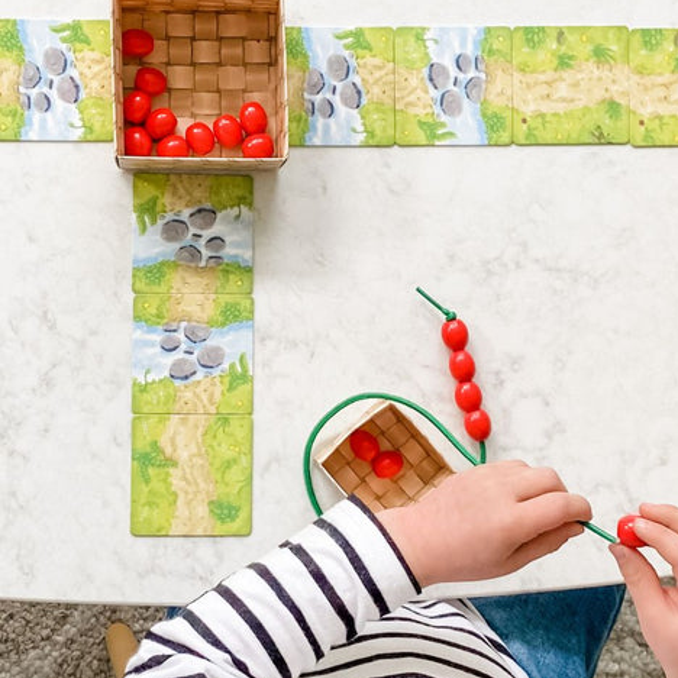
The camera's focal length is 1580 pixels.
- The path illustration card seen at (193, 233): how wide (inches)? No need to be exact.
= 3
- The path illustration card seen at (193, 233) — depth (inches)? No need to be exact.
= 33
